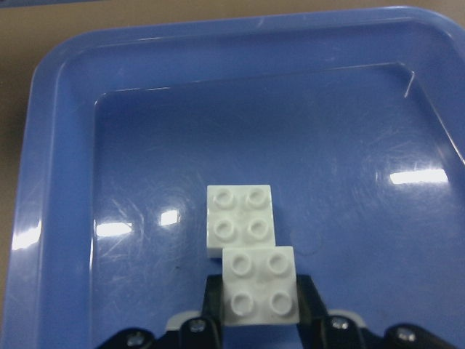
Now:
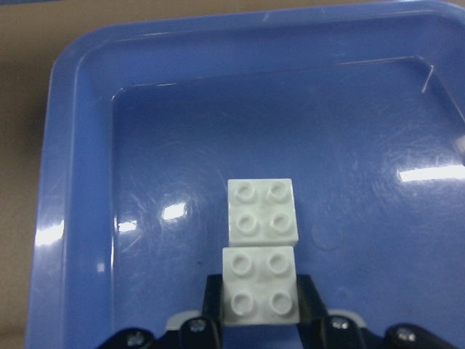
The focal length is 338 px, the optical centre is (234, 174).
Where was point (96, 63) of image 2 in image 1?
[79, 68]
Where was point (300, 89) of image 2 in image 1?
[282, 94]
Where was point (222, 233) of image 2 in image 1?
[202, 237]
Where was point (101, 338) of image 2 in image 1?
[78, 343]
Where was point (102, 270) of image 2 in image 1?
[79, 275]
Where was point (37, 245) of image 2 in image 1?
[13, 251]
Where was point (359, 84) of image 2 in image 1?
[341, 90]
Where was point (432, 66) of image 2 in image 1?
[413, 72]
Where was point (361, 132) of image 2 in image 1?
[341, 138]
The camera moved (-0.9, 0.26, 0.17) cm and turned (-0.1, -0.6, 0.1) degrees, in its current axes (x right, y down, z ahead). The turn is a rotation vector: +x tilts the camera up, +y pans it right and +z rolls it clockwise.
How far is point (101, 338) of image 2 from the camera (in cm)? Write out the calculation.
Match in image 1: (78, 343)
Lens distortion: small
Without the rotation = (78, 343) rotated by (0.1, 0.6, -0.1) degrees = (83, 342)
Parallax in x = 83 − 101 = -18 px
Pixels from centre = 83 − 234 = -151 px
Depth = (focal length × move right − pixels from centre × move ahead) ÷ parallax = (338 × (-0.9) − (-151) × 0.17) ÷ (-18) = (-304.2 − (-25.67)) ÷ (-18) = -278.53 ÷ (-18) = 15.5 cm
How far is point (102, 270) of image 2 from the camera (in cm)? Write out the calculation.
Match in image 1: (79, 275)
Lens distortion: small
Without the rotation = (79, 275) rotated by (0.1, 0.6, -0.1) degrees = (84, 274)
Parallax in x = 84 − 102 = -18 px
Pixels from centre = 84 − 234 = -150 px
Depth = (focal length × move right − pixels from centre × move ahead) ÷ parallax = (338 × (-0.9) − (-150) × 0.17) ÷ (-18) = (-304.2 − (-25.5)) ÷ (-18) = -278.7 ÷ (-18) = 15.5 cm
